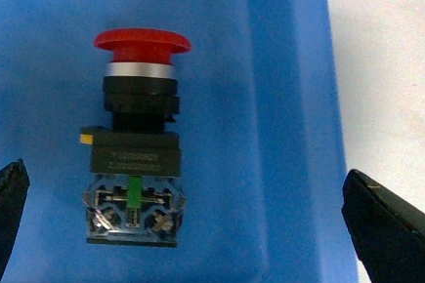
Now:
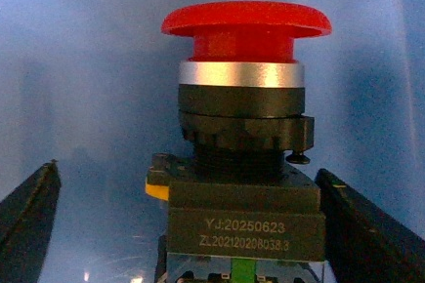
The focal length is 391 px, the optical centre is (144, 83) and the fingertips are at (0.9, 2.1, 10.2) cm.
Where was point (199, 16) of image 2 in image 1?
[116, 36]
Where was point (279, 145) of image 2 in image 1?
[158, 111]
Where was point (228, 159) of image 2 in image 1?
[129, 120]
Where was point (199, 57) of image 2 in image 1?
[115, 60]
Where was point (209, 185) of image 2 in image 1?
[116, 133]
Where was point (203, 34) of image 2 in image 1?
[118, 47]
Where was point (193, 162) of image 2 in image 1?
[111, 126]
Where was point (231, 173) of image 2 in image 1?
[131, 129]
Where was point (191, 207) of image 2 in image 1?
[105, 146]
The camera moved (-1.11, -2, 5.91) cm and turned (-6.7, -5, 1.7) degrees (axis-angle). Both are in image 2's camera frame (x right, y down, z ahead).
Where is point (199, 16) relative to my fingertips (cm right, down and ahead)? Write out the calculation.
In image 1: (116, 36)
Lens distortion: small
Without the rotation = (116, 36) rotated by (6.7, 5, -1.7) degrees = (148, -11)
Shift in x = 148 - 199 = -51 px
Pixels from centre = 148 - 144 = 4 px
Depth = (focal length * move right - pixels from centre * move ahead) / shift = (391 * (-1.11) - 4 * 5.91) / (-51) = (-434.01 - 23.64) / (-51) = -457.65 / (-51) = 9.0 cm
Right of the camera = (x - centre x) * depth / focal length = (199 - 144) * 9.0 / 391 = 1.3 cm
Down from the camera = (y - centre y) * depth / focal length = (16 - 83) * 9.0 / 391 = -1.5 cm
Offset = (right, down, depth) - fingertips = (1.3, -1.5, 9.0) - (0.9, 2.1, 10.2) = (0.4, -3.6, -1.2) cm
Is that point where the fingertips would close? no
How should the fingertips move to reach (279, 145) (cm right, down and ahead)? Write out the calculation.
In image 1: (158, 111)
Lens distortion: small
Without the rotation = (158, 111) rotated by (6.7, 5, -1.7) degrees = (192, 64)
Shift in x = 192 - 279 = -87 px
Pixels from centre = 192 - 144 = 48 px
Depth = (focal length * move right - pixels from centre * move ahead) / shift = (391 * (-1.11) - 48 * 5.91) / (-87) = (-434.01 - 283.68) / (-87) = -717.69 / (-87) = 8.2 cm
Right of the camera = (x - centre x) * depth / focal length = (279 - 144) * 8.2 / 391 = 2.8 cm
Down from the camera = (y - centre y) * depth / focal length = (145 - 83) * 8.2 / 391 = 1.3 cm
Offset = (right, down, depth) - fingertips = (2.8, 1.3, 8.2) - (0.9, 2.1, 10.2) = (1.9, -0.8, -2.0) cm
Is that point where the fingertips would close? maybe
